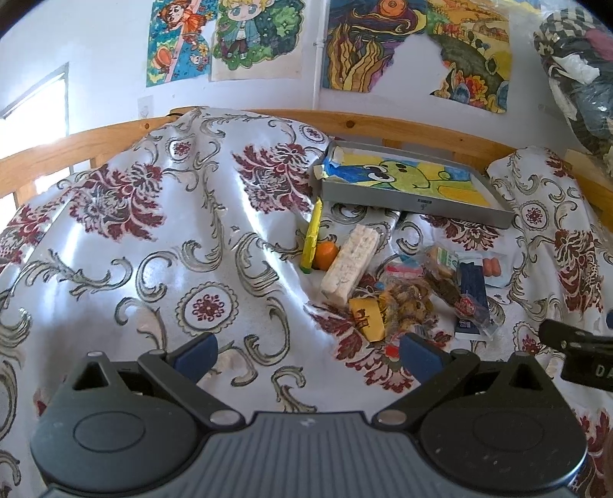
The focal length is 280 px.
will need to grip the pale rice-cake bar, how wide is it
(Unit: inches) Somewhere near 1.5 inches.
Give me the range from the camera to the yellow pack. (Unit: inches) Estimated at 13.7 inches.
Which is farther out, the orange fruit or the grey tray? The farther one is the grey tray.
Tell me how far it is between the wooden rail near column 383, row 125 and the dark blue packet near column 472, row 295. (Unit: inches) About 18.8 inches apart.
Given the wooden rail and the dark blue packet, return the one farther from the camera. The wooden rail sits farther back.
